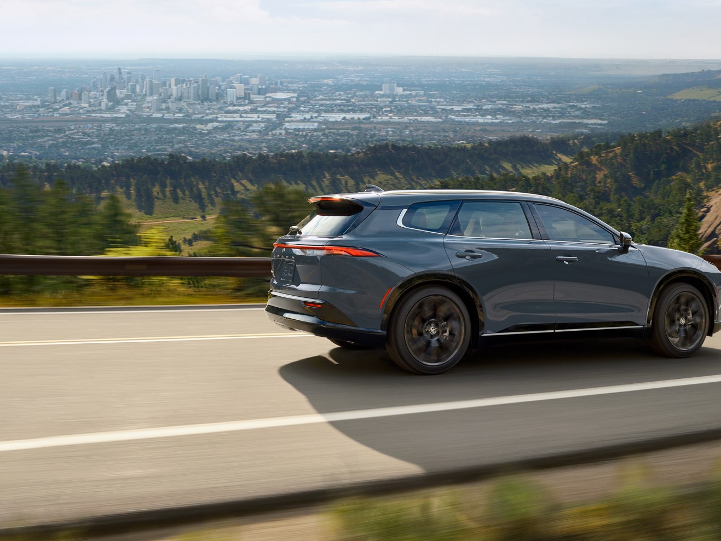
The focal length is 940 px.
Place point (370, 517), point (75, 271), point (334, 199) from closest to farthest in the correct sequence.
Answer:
point (370, 517) < point (334, 199) < point (75, 271)

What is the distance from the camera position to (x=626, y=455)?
5549 mm

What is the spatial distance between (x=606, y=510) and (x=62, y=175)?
14.6 metres

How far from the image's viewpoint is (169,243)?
574 inches

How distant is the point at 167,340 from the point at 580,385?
3895 mm

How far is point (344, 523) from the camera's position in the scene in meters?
3.97

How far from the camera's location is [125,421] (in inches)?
233

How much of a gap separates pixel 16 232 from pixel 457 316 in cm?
889

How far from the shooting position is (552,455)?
5459 millimetres

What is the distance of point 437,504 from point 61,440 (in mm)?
2369

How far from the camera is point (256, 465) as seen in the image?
5.15 m

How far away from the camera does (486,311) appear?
7.41m

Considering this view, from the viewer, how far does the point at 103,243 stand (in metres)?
14.4

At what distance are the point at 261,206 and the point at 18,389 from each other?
28.0 ft

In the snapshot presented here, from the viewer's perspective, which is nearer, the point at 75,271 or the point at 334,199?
the point at 334,199

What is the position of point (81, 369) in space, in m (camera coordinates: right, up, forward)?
(-2.15, -0.76, 7.42)

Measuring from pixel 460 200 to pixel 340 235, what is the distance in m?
1.14

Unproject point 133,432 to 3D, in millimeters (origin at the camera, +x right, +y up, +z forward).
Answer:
(-1343, -961, 5682)

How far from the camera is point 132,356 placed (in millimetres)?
7982

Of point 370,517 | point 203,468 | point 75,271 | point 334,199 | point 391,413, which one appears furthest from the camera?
point 75,271

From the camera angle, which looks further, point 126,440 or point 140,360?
point 140,360

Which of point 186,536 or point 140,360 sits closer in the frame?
point 186,536

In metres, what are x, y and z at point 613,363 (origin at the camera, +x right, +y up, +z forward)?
(2.23, -0.82, 8.09)
